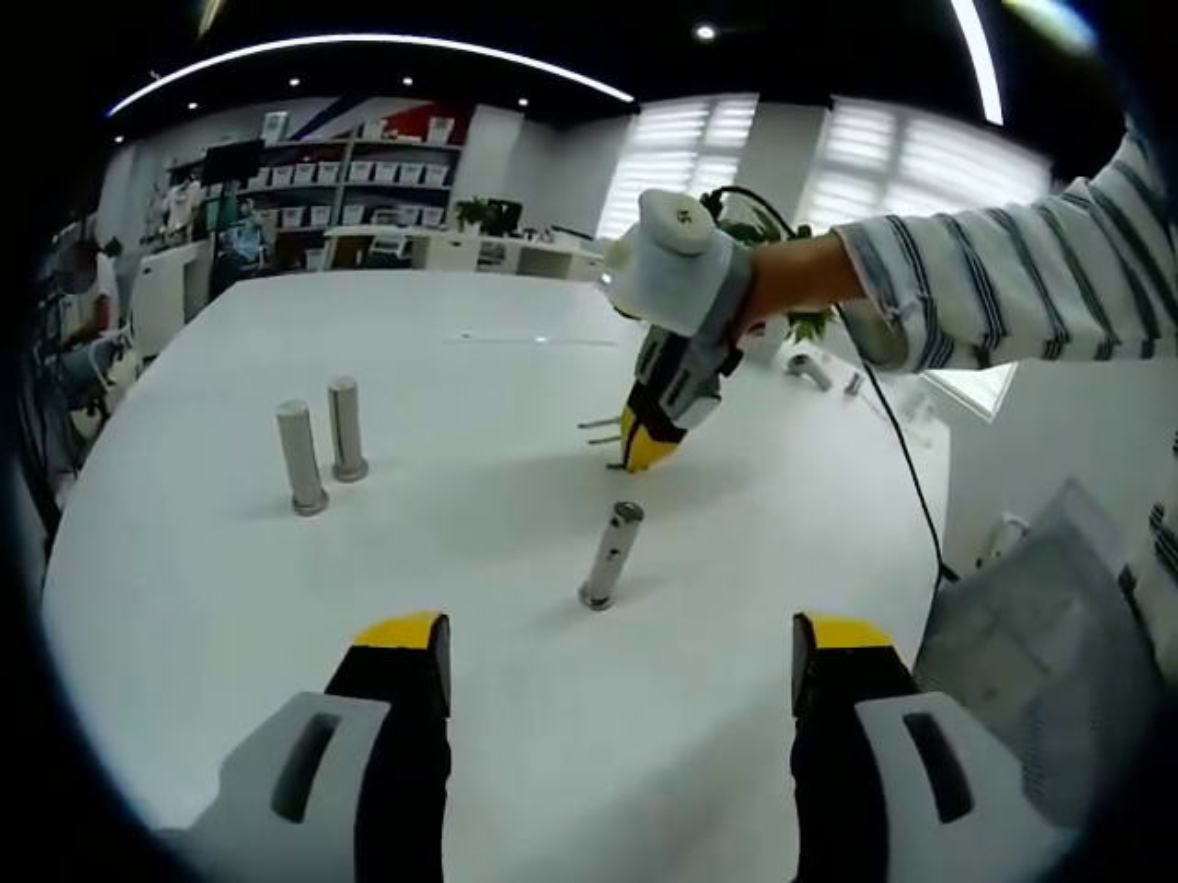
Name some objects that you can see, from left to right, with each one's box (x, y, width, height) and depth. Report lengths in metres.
silver metal cylinder: [276, 399, 52, 118], 0.175 m
silver metal cylinder: [329, 377, 39, 105], 0.209 m
white storage box: [342, 204, 24, 22], 3.250 m
white storage box: [423, 164, 26, 24], 3.585 m
green potted plant: [455, 197, 35, 37], 2.684 m
silver metal cylinder: [578, 502, 66, 109], 0.164 m
white window blind: [596, 96, 160, 141], 2.750 m

